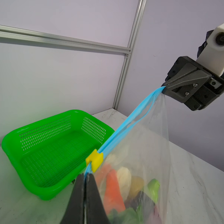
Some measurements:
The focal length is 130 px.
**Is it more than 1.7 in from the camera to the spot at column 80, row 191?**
yep

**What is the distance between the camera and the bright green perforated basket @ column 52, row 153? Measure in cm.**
Roughly 46.7 cm.

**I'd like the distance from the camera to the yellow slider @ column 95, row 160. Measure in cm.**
10.0 cm.

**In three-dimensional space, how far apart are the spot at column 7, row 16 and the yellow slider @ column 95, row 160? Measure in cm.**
approx 47.4 cm

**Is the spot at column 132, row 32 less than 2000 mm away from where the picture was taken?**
yep

